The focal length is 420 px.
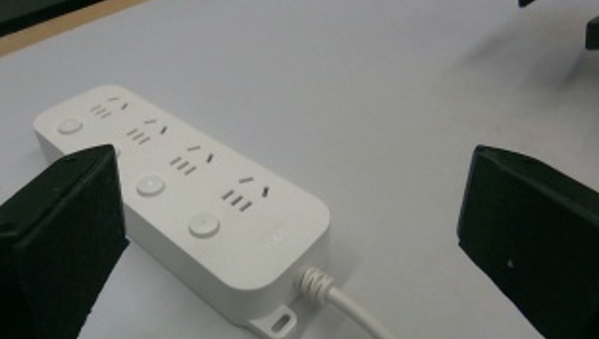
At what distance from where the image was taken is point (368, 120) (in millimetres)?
325

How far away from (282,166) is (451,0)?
0.363 m

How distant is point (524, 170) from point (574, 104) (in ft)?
1.024

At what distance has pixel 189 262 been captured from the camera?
188 millimetres

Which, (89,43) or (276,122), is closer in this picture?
(276,122)

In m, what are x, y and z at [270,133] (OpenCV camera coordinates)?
(-0.022, -0.026, 0.309)

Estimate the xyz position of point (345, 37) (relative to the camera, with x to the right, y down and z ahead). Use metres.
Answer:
(0.046, -0.134, 0.439)

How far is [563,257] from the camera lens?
77mm

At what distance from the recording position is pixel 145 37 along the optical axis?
0.435 meters

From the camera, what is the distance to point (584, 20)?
47.9 centimetres

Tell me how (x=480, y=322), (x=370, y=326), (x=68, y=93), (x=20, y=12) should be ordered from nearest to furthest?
(x=370, y=326) → (x=480, y=322) → (x=68, y=93) → (x=20, y=12)

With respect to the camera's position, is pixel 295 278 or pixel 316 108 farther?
pixel 316 108

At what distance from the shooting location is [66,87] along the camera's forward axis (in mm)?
353

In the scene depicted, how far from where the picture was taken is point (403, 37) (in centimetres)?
43.9

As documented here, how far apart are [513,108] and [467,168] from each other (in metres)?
0.092

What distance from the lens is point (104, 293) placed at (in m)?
0.201

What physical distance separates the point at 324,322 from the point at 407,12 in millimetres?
400

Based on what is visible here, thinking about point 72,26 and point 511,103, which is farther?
point 72,26

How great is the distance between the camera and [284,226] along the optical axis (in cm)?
19.9

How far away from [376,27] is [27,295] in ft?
1.471

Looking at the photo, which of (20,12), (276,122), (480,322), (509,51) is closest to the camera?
(480,322)

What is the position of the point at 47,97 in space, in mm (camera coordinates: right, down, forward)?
(-215, -62, 339)

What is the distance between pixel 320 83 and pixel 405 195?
0.473 feet
